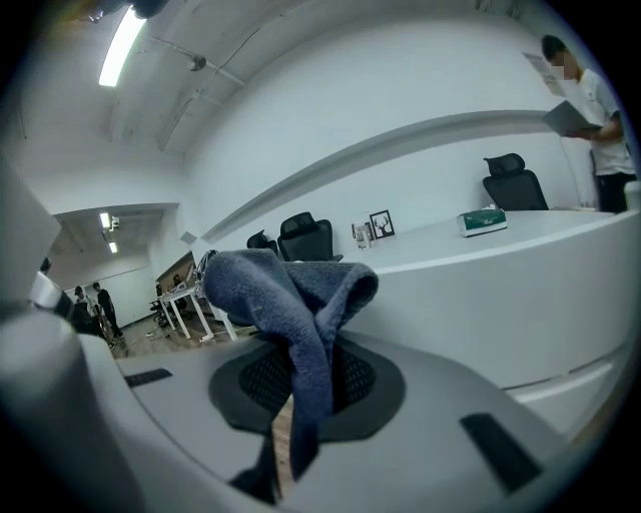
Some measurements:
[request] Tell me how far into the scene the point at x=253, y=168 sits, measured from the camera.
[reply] 1.34 m
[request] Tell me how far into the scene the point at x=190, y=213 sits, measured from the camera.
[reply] 1.99 m
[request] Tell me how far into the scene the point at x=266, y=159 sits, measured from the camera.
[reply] 1.26 m
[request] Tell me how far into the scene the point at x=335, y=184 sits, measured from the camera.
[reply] 1.21 m
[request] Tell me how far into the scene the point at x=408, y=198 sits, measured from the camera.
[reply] 1.01 m
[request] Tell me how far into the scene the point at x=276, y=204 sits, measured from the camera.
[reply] 1.48 m
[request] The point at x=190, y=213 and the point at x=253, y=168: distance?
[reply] 1.55 m
